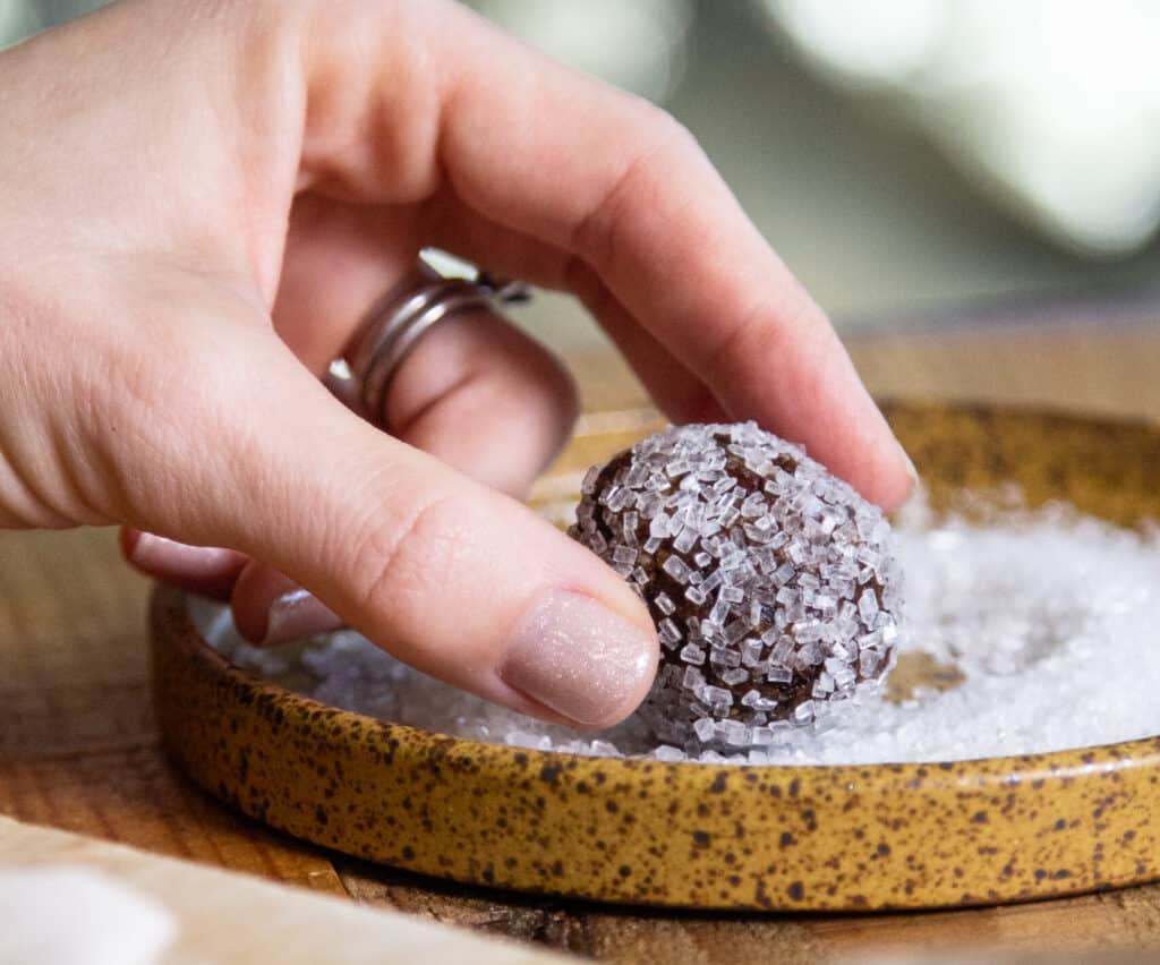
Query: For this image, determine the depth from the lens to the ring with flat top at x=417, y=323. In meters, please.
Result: ~0.249 meters
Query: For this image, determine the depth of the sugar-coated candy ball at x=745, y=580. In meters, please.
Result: ~0.186 meters
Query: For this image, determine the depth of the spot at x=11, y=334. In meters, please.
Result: ~0.180 meters
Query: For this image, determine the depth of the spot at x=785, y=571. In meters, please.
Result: ~0.186 meters
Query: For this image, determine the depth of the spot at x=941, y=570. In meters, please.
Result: ~0.242 meters
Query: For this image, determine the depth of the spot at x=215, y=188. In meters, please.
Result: ~0.191 meters
